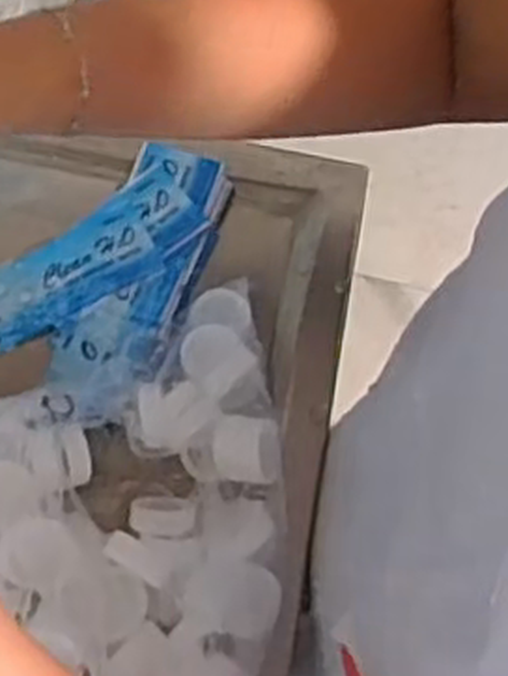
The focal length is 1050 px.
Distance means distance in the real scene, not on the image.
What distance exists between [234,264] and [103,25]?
234mm

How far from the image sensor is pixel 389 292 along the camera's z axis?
154.7 cm

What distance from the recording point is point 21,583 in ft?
1.67

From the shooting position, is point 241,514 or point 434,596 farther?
point 241,514

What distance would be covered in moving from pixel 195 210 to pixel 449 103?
180mm

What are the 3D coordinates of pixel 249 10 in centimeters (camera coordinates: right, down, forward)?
(-0.2, -12.6, 39.3)

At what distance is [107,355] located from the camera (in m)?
0.56

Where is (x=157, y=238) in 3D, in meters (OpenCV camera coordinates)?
(-0.053, -0.055, 0.580)

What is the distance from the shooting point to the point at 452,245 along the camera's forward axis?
60.35 inches

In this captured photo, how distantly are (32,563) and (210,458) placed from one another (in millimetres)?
96

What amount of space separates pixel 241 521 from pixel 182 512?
0.03 meters

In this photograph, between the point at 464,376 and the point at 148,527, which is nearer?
the point at 464,376

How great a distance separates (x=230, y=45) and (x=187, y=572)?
0.25 meters

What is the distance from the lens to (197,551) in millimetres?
515

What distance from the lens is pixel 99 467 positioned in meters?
0.55

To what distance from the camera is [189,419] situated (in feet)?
1.75

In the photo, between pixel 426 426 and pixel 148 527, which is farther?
pixel 148 527

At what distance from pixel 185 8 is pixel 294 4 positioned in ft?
0.14

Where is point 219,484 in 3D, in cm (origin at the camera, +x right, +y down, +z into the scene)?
(-1.7, 7.0, 53.2)

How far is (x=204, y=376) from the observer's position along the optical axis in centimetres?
54.2

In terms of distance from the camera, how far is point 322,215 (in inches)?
23.46

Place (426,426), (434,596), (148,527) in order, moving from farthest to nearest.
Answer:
1. (148,527)
2. (426,426)
3. (434,596)

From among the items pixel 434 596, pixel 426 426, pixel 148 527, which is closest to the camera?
pixel 434 596
